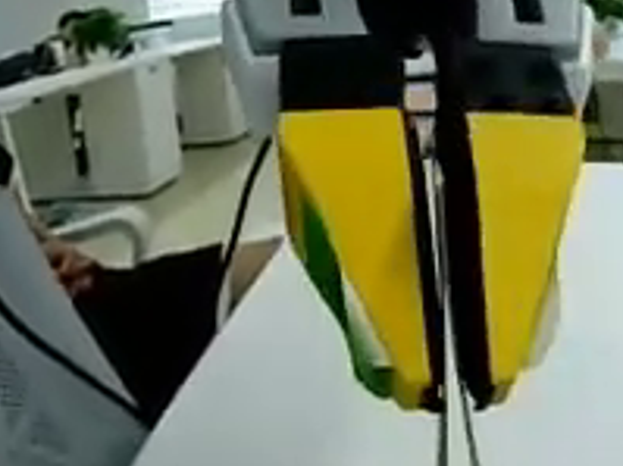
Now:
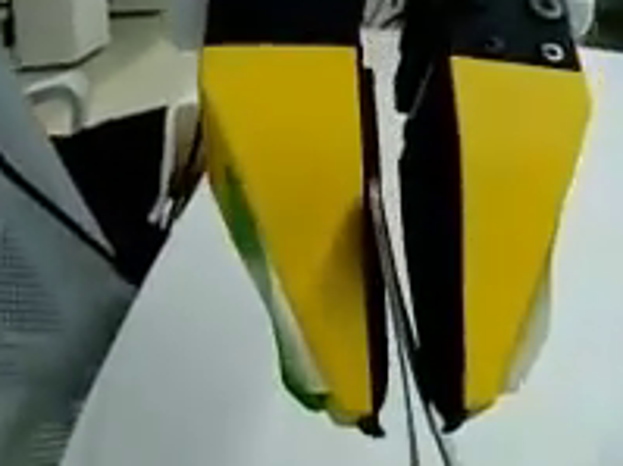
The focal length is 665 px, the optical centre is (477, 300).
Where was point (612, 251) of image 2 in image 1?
out of view
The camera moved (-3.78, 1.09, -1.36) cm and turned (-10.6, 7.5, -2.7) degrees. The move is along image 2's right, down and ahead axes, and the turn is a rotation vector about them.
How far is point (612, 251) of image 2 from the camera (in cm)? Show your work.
Match in image 1: out of view, so can't triangulate
Estimated depth ≈ 39.6 cm
